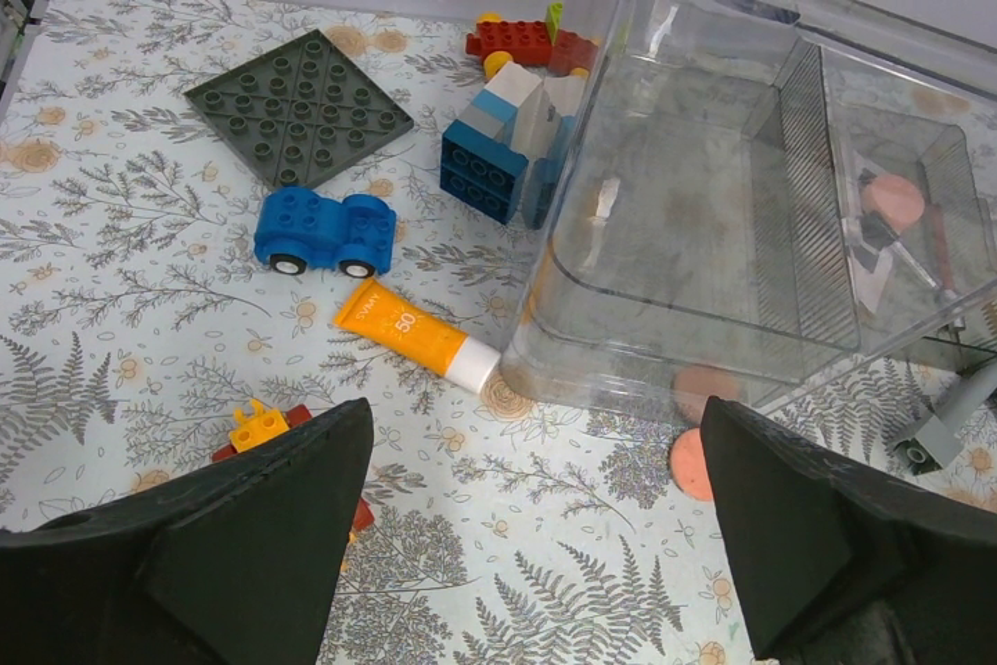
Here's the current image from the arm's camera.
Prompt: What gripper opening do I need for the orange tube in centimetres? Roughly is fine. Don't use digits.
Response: Three centimetres.

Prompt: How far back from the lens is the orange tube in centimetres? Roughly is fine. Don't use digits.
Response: Forty-two centimetres.

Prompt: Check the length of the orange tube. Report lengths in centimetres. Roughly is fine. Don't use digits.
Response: Eleven centimetres.

